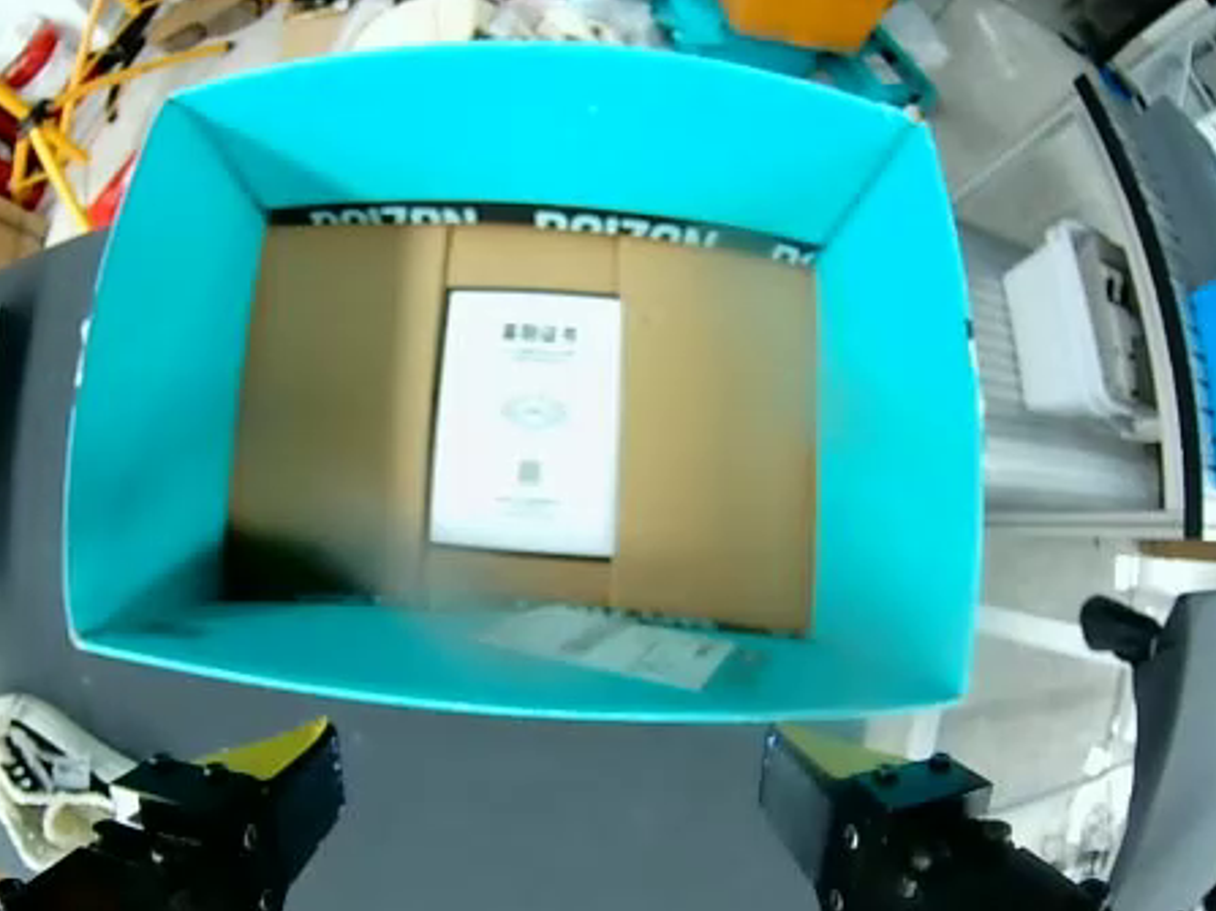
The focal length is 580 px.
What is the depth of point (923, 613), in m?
0.23
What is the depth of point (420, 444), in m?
0.34
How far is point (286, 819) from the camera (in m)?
0.08
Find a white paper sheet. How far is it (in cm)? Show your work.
Location: (531, 420)
Endpoints: (521, 552), (535, 291)
Size in the image = √((535 − 521)² + (552 − 291)²) = 261 px
Real size ≈ 16.5 cm
Depth = focal length × real size ÷ size in the image = 580 × 16.5 ÷ 261 = 36.7 cm
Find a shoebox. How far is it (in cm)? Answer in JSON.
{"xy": [504, 664], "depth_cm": 23.5}
